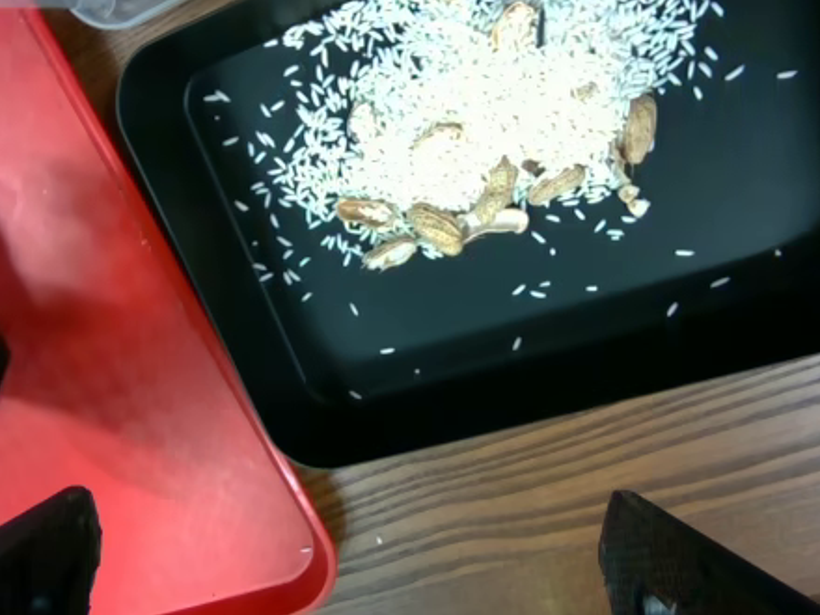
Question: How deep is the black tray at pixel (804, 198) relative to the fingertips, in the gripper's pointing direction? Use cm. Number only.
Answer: 16.0

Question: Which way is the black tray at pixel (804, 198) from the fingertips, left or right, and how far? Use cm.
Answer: right: 17.8

